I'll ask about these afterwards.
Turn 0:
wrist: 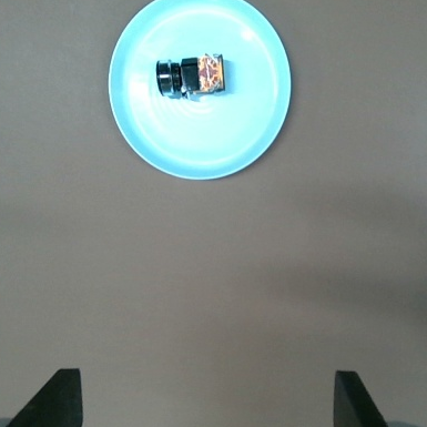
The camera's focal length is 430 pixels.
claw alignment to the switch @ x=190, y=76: 1 in left, 8 in up
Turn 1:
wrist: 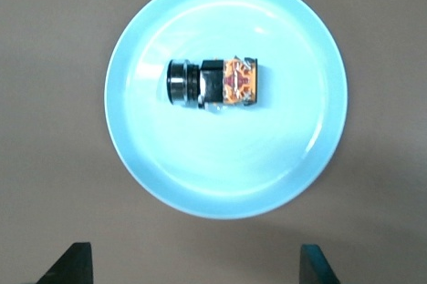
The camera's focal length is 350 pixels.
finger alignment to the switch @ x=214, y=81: 0 in right, 4 in up
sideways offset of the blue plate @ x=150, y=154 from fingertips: 2 in left
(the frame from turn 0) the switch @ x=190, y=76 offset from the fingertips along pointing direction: 11 in
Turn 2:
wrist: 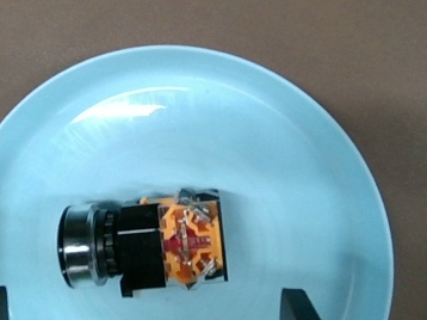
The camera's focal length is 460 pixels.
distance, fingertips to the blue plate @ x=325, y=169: 4 in
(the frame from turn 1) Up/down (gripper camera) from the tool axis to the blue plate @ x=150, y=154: up
